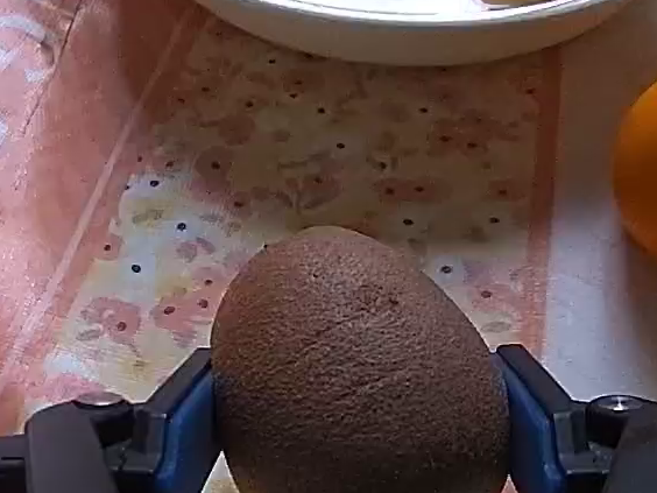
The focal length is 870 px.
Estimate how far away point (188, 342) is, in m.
0.191
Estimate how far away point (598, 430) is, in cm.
10.8
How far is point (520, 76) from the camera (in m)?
0.246
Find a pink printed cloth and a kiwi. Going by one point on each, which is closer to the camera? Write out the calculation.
Pink printed cloth: pixel (64, 188), depth ≈ 21.9 cm
Kiwi: pixel (362, 405), depth ≈ 12.2 cm
Depths: 12.2 < 21.9
Closer: kiwi
